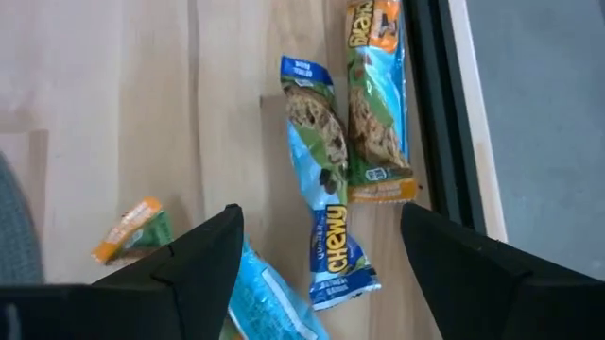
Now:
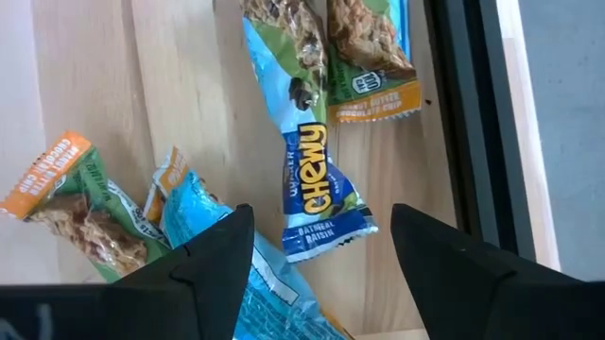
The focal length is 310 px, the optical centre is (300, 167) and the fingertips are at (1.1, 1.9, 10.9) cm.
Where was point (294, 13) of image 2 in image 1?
[326, 122]
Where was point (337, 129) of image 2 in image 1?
[351, 207]
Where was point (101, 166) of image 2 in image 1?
[169, 226]
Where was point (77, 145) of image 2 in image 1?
[151, 207]
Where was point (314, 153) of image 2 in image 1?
[337, 227]
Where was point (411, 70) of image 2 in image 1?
[409, 169]
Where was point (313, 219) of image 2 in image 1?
[333, 276]
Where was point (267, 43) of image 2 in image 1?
[304, 140]
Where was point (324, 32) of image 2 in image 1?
[346, 134]
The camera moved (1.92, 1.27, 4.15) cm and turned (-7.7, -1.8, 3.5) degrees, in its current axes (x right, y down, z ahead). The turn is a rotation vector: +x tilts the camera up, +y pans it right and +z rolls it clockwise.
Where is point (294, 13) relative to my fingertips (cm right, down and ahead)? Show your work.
Same point in image 1: (326, 122)
Lens distortion: small
Without the rotation = (326, 122) rotated by (7.7, 1.8, -3.5) degrees = (333, 76)
Parallax in y = 76 − 13 = 63 px
Pixels from centre = 76 − 167 = -91 px
Depth = (focal length × move down − pixels from centre × move ahead) ÷ parallax = (310 × 1.27 − (-91) × 4.15) ÷ 63 = (393.7 − (-377.65)) ÷ 63 = 771.35 ÷ 63 = 12.2 cm
Right of the camera = (x − centre x) × depth ÷ focal length = (294 − 300) × 12.2 ÷ 310 = -0.2 cm
Down from the camera = (y − centre y) × depth ÷ focal length = (13 − 167) × 12.2 ÷ 310 = -6.1 cm
Offset = (right, down, depth) − fingertips = (-0.2, -6.1, 12.2) − (1.1, 1.9, 10.9) = (-1.3, -8.0, 1.3) cm
Is that point where the fingertips would close? no
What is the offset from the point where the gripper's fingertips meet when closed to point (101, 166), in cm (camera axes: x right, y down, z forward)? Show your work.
Same point in image 1: (169, 226)
Lens distortion: small
Without the rotation = (169, 226) rotated by (7.7, 1.8, -3.5) degrees = (185, 191)
Parallax in x = 185 − 101 = 84 px
Pixels from centre = 185 − 300 = -115 px
Depth = (focal length × move right − pixels from centre × move ahead) ÷ parallax = (310 × 1.92 − (-115) × 4.15) ÷ 84 = (595.2 − (-477.25)) ÷ 84 = 1072.45 ÷ 84 = 12.8 cm
Right of the camera = (x − centre x) × depth ÷ focal length = (101 − 300) × 12.8 ÷ 310 = -8.2 cm
Down from the camera = (y − centre y) × depth ÷ focal length = (166 − 167) × 12.8 ÷ 310 = 0.0 cm
Offset = (right, down, depth) − fingertips = (-8.2, 0.0, 12.8) − (1.1, 1.9, 10.9) = (-9.3, -1.9, 1.9) cm
Is that point where the fingertips would close? no
